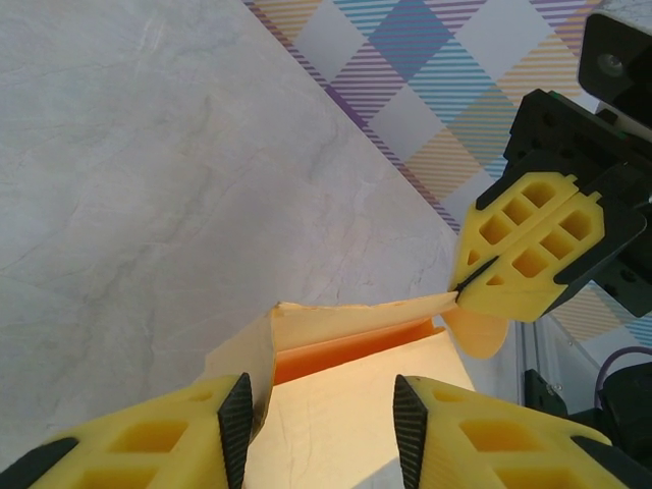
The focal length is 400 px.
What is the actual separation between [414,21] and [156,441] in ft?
2.059

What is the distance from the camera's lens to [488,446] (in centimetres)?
7.0

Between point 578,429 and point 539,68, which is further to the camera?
point 539,68

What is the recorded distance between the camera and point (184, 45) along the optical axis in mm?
406

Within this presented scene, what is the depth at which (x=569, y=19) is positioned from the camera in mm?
498

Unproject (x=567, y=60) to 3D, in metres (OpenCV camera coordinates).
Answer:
(0.324, -0.242, 0.517)

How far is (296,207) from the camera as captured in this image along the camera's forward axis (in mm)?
376

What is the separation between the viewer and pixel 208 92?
0.387 metres

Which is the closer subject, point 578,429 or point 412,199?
point 578,429

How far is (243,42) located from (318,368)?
18.63 inches

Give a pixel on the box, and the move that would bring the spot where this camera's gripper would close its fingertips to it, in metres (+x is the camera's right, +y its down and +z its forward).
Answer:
[336, 418], offset (0.005, 0.024, 0.044)

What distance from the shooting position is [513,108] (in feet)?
1.855

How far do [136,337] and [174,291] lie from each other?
39mm

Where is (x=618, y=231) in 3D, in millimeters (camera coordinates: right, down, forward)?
(112, -5, 149)

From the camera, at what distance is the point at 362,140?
56.8cm

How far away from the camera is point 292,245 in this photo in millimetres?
342

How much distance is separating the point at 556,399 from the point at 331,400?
1.531 ft
